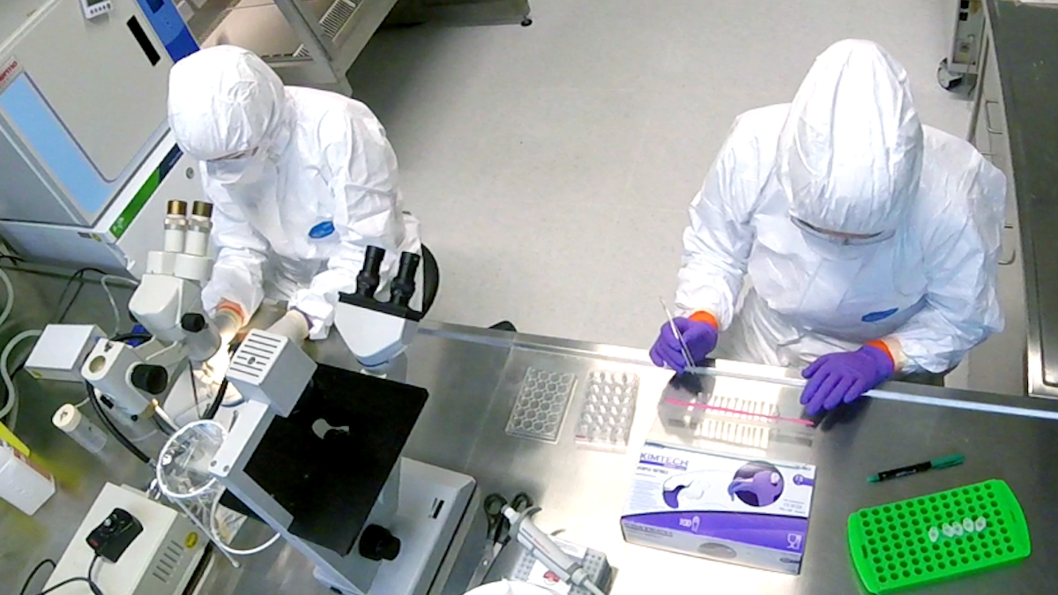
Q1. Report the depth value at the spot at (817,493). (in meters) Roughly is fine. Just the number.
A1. 1.5

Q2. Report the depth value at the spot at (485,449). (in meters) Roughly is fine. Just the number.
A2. 1.7

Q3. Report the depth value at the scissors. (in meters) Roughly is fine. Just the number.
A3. 1.6

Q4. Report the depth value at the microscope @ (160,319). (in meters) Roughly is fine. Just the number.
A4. 1.6

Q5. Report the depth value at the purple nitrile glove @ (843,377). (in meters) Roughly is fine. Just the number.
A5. 1.5

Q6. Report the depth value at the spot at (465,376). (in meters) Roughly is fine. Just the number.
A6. 1.8

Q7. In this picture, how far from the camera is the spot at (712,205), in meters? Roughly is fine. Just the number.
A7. 1.8

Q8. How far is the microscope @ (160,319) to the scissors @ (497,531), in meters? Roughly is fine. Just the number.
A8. 0.5

